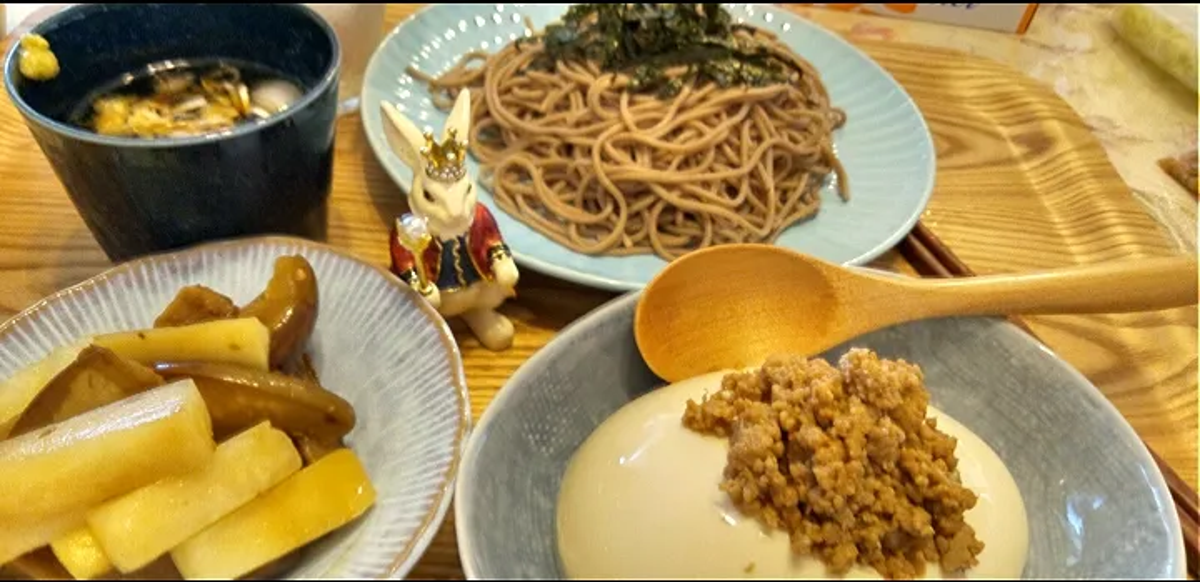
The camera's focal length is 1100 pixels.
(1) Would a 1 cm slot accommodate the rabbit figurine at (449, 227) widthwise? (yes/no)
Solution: No
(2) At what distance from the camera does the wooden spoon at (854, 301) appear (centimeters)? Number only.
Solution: 28.6
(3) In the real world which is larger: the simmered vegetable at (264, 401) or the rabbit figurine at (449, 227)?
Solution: rabbit figurine
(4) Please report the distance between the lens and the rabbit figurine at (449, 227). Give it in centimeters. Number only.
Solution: 28.1
